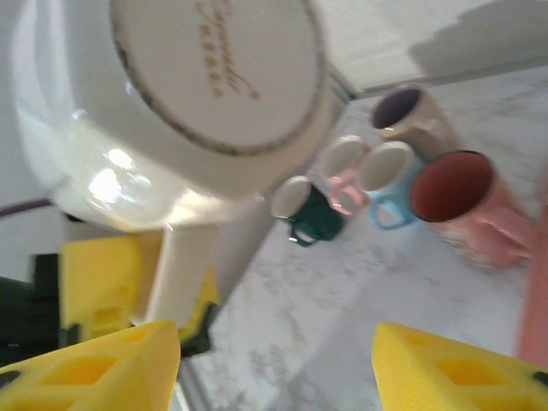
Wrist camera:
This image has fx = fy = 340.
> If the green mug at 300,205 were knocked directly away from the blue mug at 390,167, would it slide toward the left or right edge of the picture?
left
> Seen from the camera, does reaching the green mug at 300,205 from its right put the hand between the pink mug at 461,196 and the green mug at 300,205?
yes
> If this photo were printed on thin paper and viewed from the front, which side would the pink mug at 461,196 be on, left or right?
right
